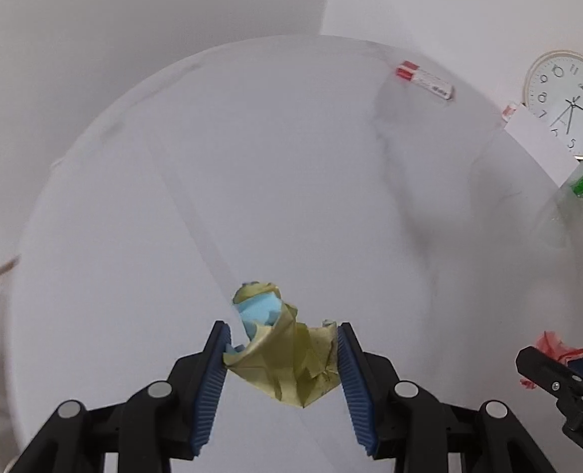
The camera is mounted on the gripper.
Question: camera to the crumpled yellow-and-blue paper wad at column 281, row 349 distance pls
[m] No need to be exact. Answer in JSON.
Answer: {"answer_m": 0.11}

Question: Looking at this photo, what's the depth of pixel column 98, row 214? [m] No need to be exact. Answer in JSON.
Answer: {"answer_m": 0.30}

Question: Q: distance between the crumpled yellow-and-blue paper wad at column 281, row 349 and pixel column 182, row 196? [m] No need to be exact. Answer in JSON.
Answer: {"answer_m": 0.26}

Question: Using depth, how far is pixel column 74, row 59 from pixel column 265, row 466? [m] No need to be exact. Answer in JSON.
Answer: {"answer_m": 1.02}

